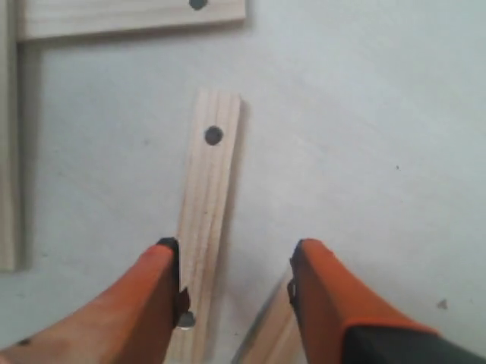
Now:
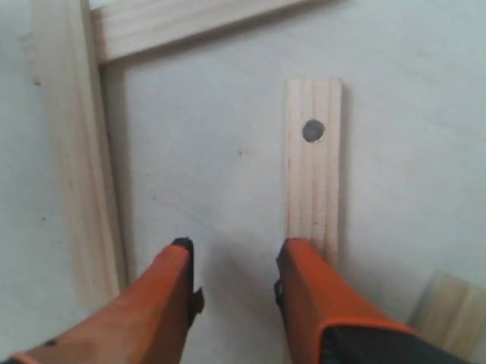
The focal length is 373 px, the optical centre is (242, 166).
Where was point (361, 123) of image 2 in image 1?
[253, 134]
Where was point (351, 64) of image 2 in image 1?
[251, 85]
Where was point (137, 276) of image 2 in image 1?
[31, 246]
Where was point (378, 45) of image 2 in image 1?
[274, 73]
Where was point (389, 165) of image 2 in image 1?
[269, 171]
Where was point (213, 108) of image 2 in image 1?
[127, 100]
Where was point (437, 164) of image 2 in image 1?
[305, 175]
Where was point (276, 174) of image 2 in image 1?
[177, 167]
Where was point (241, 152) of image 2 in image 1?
[148, 144]
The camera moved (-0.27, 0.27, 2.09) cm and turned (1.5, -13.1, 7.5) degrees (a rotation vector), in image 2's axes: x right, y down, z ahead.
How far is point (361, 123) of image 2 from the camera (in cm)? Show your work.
Match in image 1: (253, 134)
Lens distortion: small
Without the rotation = (253, 134) rotated by (-1.5, 13.1, -7.5) degrees = (336, 136)
Parallax in x = 336 - 361 = -25 px
Pixels from centre = 336 - 242 = 94 px
Depth = (focal length * move right - pixels from centre * move ahead) / parallax = (373 * (-0.27) - 94 * 2.09) / (-25) = (-100.71 - 196.46) / (-25) = -297.17 / (-25) = 11.9 cm
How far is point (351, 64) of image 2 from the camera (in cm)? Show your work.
Match in image 1: (251, 85)
Lens distortion: small
Without the rotation = (251, 85) rotated by (-1.5, 13.1, -7.5) degrees = (327, 87)
Parallax in x = 327 - 351 = -24 px
Pixels from centre = 327 - 242 = 85 px
Depth = (focal length * move right - pixels from centre * move ahead) / parallax = (373 * (-0.27) - 85 * 2.09) / (-24) = (-100.71 - 177.65) / (-24) = -278.36 / (-24) = 11.6 cm
